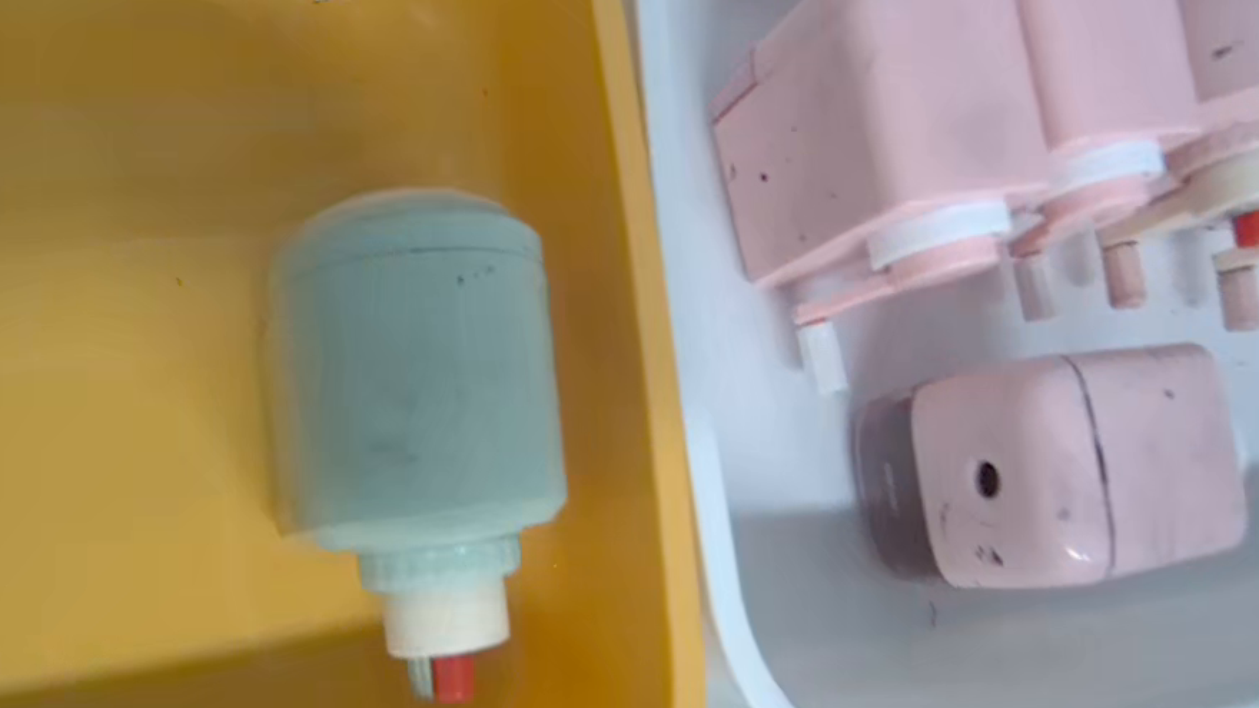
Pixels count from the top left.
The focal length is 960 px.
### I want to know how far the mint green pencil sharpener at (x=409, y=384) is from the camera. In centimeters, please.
17.6

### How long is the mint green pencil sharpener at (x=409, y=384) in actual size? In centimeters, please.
9.5

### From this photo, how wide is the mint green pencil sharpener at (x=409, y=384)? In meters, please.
0.057

